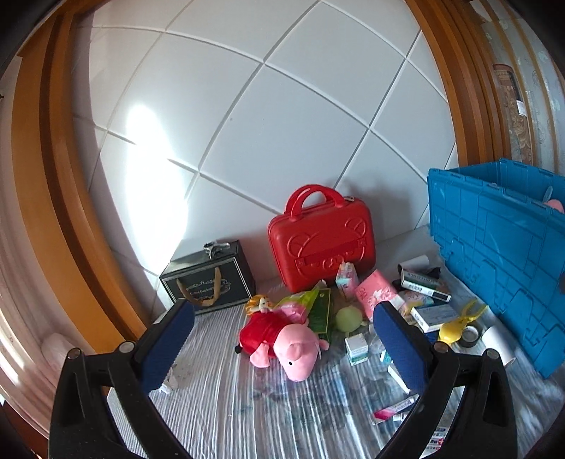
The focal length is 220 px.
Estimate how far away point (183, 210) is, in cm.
66.6
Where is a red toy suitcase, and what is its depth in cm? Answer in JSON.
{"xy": [319, 240], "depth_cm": 56.9}
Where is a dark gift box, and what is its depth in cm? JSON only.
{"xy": [208, 278], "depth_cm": 63.1}
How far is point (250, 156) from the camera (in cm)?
63.9
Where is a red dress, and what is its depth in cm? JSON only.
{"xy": [257, 331], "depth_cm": 44.5}
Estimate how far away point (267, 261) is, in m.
0.767
